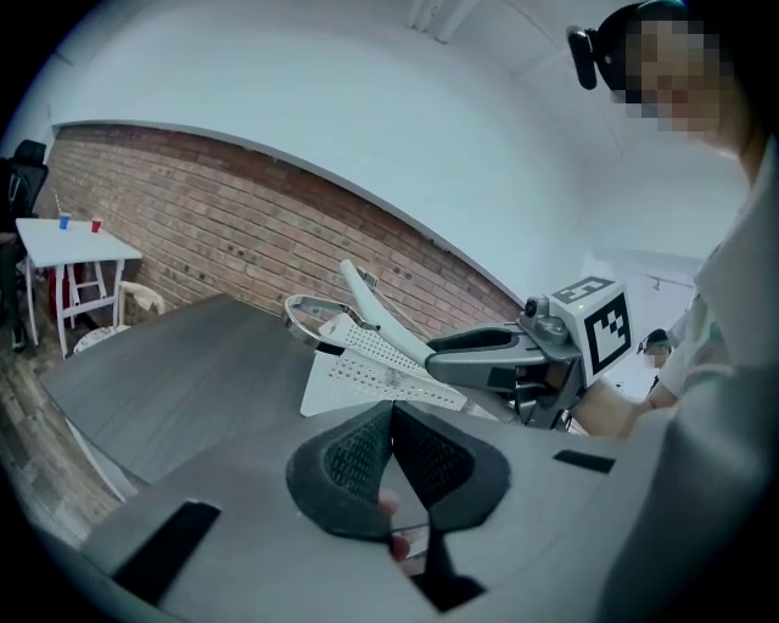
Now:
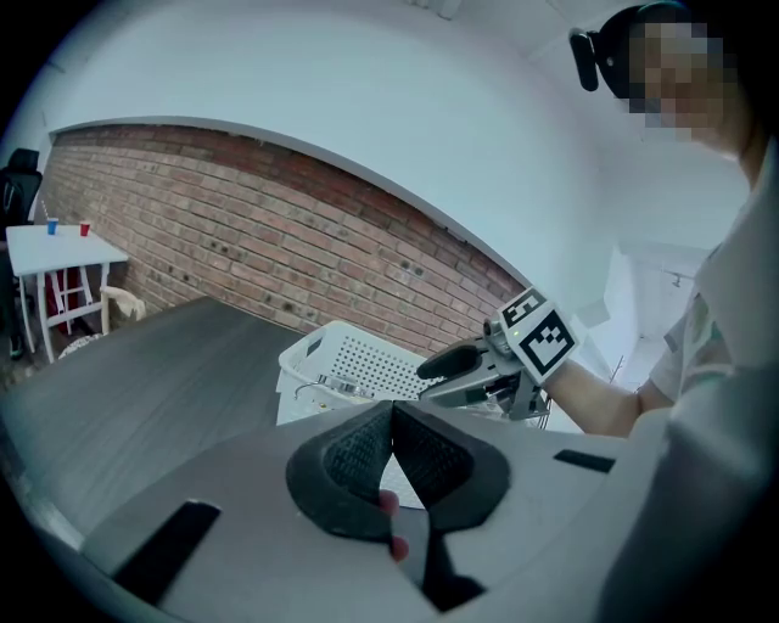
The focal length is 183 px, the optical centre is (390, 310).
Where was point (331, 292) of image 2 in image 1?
[335, 293]
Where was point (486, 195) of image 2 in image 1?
[466, 212]
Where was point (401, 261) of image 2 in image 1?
[393, 267]
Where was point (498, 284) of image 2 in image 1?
[477, 287]
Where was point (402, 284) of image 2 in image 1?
[394, 286]
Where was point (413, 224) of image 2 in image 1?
[404, 236]
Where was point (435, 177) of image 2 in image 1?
[423, 198]
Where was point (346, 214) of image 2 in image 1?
[348, 227]
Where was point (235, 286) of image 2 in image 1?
[250, 286]
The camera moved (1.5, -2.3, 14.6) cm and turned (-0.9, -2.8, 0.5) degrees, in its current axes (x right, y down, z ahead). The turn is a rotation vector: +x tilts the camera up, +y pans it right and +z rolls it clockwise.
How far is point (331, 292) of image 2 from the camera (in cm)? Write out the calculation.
In image 1: (335, 293)
Lens distortion: small
Corrected for the turn = (335, 293) rotated by (0.9, 2.8, -0.5) degrees = (344, 291)
Disparity in x = 344 − 331 = 13 px
Pixels from centre = 344 − 390 = -46 px
Depth = (focal length × move right − pixels from centre × move ahead) ÷ disparity = (183 × 1.5 − (-46) × 14.6) ÷ 13 = (274.5 − (-671.6)) ÷ 13 = 946.1 ÷ 13 = 72.8 cm
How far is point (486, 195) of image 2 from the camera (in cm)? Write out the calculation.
In image 1: (466, 212)
Lens distortion: too large to triangulate
Depth by eye ≈ 64.9 cm
